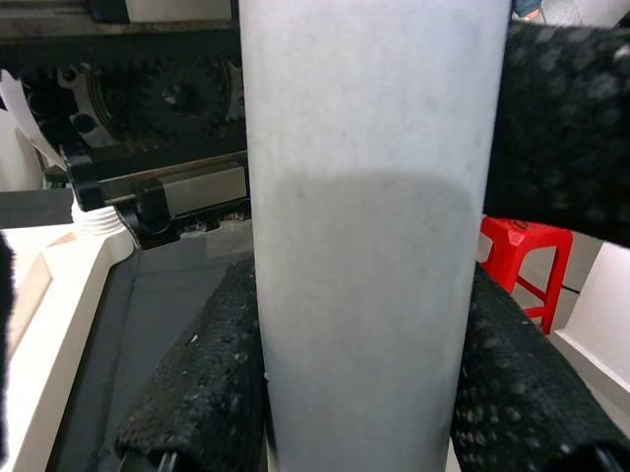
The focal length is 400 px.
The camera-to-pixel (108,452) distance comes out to 27.4 centimeters.
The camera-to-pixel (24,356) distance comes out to 30.0 centimeters.
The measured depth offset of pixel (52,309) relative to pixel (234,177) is 23.8 centimeters.
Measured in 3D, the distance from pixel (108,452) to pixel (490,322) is 30.3 centimeters.
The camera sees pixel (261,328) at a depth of 6.8 centimeters.
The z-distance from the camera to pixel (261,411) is 7.0 centimeters.
